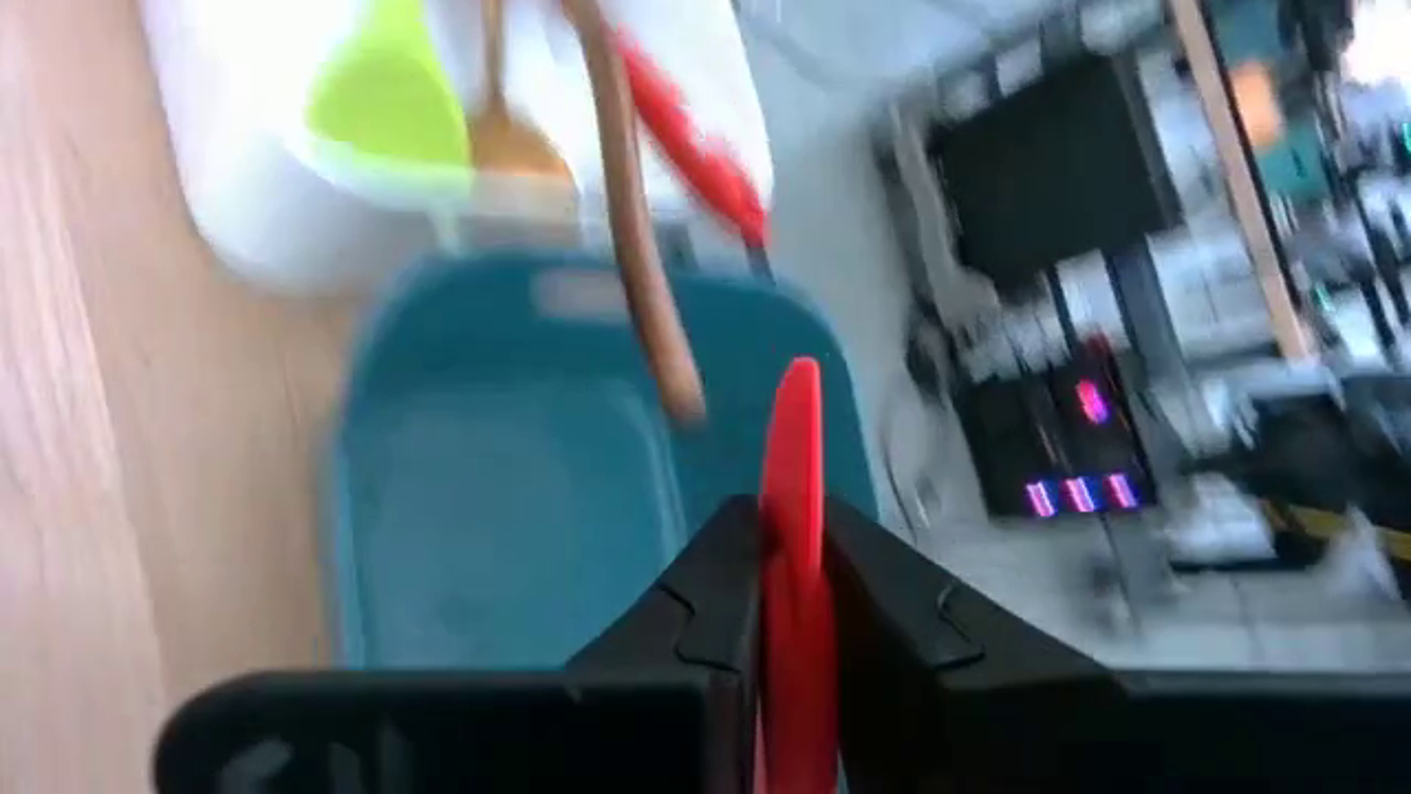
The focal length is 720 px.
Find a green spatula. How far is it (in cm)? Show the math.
Pixel: (384, 106)
Edges: (314, 83), (448, 83)
Size in pixels = 448 − 314 = 134 px
Physical size ≈ 3.3 cm
Distance from the camera = focal length × physical size ÷ size in pixels = 720 × 3.3 ÷ 134 = 17.7 cm
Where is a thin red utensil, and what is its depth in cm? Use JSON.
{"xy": [801, 642], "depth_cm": 7.9}
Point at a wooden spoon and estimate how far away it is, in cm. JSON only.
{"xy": [516, 151], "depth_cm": 22.0}
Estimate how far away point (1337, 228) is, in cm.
186.2
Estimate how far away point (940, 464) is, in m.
2.095
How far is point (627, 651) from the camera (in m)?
0.062
